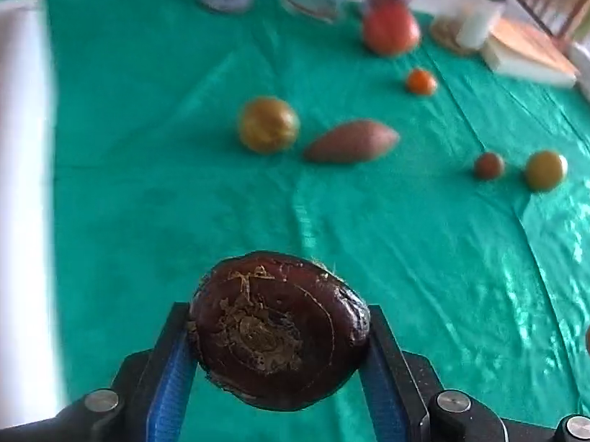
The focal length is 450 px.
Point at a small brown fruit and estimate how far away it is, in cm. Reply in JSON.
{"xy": [277, 328], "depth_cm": 10.0}
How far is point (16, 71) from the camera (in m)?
0.236
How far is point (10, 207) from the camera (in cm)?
19.6
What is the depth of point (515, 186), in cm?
42.5
